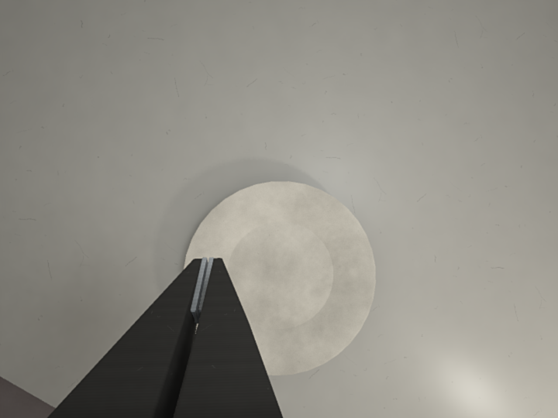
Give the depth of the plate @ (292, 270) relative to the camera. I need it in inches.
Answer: Approximately 15.9 inches.
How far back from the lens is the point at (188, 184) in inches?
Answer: Approximately 15.7 inches.
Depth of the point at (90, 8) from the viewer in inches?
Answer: Approximately 15.5 inches.
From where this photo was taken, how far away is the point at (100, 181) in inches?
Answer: Approximately 15.3 inches.
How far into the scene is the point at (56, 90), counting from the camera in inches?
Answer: Approximately 15.2 inches.
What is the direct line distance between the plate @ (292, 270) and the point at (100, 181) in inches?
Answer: Approximately 11.0 inches.
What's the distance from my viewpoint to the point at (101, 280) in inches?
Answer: Approximately 15.2 inches.
